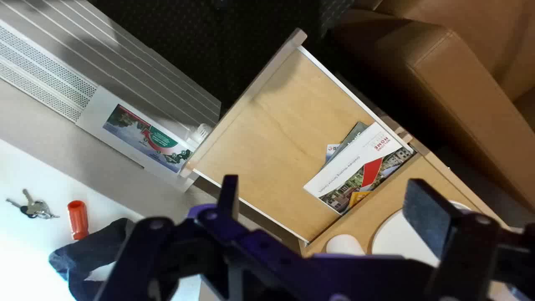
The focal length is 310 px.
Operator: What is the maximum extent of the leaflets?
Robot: Approx. 22.1 cm.
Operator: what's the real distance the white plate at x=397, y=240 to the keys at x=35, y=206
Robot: Approx. 79.9 cm.
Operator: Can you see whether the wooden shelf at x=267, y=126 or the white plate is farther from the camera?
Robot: The white plate.
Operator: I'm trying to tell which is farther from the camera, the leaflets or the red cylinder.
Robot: The leaflets.
